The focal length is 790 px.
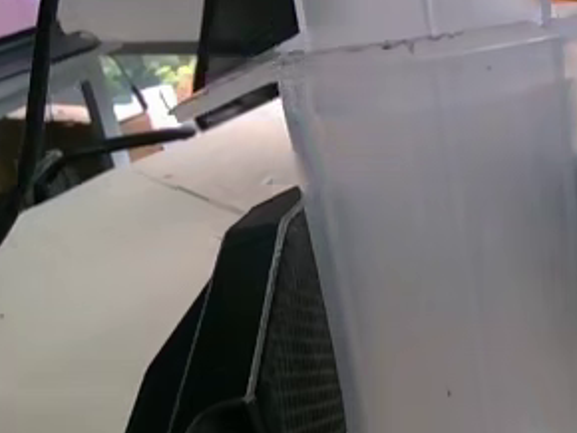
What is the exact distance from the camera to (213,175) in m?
0.616

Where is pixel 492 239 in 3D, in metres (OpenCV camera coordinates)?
(0.021, 0.002, 0.082)

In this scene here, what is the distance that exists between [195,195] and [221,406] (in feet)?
1.730

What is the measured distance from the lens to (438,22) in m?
0.077

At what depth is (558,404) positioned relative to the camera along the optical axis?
0.087 meters

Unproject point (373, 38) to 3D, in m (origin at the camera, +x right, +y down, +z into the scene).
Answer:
(0.009, -0.018, 0.080)

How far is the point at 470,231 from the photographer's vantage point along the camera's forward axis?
0.082m

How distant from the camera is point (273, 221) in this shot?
9.0 centimetres

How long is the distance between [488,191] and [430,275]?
11 millimetres

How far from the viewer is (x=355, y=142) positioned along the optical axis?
0.081m

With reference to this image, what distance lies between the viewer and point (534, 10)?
0.077 metres

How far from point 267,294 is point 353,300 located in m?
0.013

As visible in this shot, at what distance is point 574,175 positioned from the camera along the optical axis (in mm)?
80

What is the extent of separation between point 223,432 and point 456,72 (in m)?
0.040

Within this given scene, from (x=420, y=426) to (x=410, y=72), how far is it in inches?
1.59

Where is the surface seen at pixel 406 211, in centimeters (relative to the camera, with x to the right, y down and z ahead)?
(1.3, -0.1, 8.3)

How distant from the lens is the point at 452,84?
77mm
